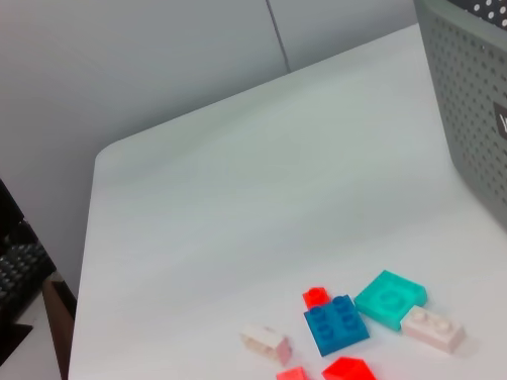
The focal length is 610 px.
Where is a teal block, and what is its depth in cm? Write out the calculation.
Location: (390, 296)
Edges: (373, 318), (408, 281)
Span in the image = √((408 - 373)² + (318 - 281)²) = 51 px
Real span ≈ 3.3 cm
Depth = focal length · real span / span in the image = 610 · 3.3 / 51 = 39.5 cm
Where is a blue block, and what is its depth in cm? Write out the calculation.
Location: (335, 324)
Edges: (312, 334), (358, 314)
Span in the image = √((358 - 312)² + (334 - 314)²) = 50 px
Real span ≈ 3.1 cm
Depth = focal length · real span / span in the image = 610 · 3.1 / 50 = 37.8 cm
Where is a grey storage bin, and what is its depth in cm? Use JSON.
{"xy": [480, 33], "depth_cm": 30.6}
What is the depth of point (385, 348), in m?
0.362
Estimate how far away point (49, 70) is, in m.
0.732
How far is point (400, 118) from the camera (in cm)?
57.8
